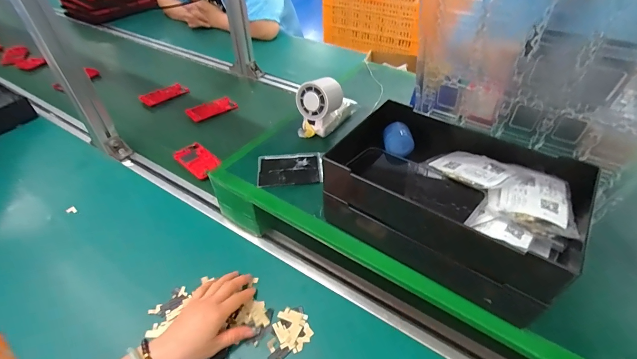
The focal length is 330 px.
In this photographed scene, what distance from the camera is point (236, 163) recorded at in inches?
21.50

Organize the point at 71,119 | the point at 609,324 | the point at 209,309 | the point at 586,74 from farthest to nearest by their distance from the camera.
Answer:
the point at 71,119 → the point at 209,309 → the point at 609,324 → the point at 586,74

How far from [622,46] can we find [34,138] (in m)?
1.05

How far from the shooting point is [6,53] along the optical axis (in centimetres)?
120.3

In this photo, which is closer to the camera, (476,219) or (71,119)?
(476,219)

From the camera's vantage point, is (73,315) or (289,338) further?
(73,315)

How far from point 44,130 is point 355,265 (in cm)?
82.3

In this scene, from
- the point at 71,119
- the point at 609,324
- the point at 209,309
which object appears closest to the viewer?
the point at 609,324

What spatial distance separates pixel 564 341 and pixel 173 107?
3.042 ft

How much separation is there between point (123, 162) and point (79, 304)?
31.5 centimetres

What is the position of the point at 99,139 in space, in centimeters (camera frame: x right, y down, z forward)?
(-46.2, -8.5, 69.9)

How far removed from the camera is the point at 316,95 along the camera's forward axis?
52.7 cm

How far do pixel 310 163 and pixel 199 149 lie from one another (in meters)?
0.31

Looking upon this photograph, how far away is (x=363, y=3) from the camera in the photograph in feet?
5.60

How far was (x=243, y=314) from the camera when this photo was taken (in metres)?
0.47

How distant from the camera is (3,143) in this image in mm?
779

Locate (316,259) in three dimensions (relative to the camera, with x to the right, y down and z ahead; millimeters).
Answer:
(-3, 125, 519)

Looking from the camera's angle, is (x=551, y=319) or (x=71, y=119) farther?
(x=71, y=119)

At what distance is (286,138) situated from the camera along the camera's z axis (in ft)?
1.90

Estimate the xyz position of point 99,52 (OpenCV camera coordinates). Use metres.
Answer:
(-0.797, -0.462, 1.201)

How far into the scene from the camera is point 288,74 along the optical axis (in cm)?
120.1

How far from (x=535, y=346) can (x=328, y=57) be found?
1093 mm

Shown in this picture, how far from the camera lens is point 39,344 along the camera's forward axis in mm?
688
